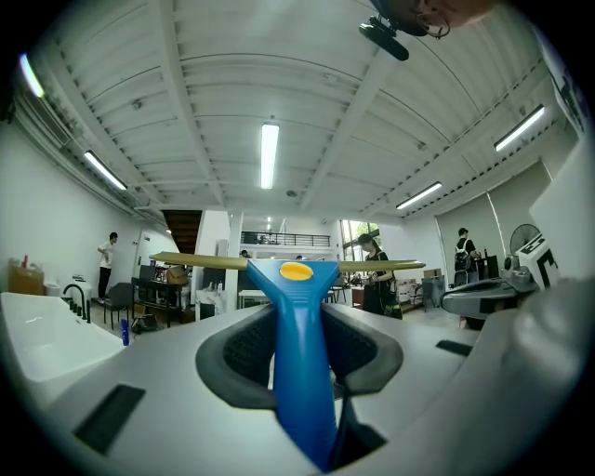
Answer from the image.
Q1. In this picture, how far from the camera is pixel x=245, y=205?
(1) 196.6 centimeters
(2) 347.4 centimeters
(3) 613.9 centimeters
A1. 2

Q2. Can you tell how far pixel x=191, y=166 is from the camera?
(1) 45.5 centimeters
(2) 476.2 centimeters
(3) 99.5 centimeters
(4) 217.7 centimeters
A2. 4

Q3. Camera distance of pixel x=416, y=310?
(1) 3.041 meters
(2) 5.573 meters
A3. 1

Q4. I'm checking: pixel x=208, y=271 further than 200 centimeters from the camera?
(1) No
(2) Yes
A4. 2

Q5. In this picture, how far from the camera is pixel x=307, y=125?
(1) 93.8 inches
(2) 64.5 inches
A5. 2

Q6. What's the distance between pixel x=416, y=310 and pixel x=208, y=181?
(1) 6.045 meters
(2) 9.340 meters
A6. 1

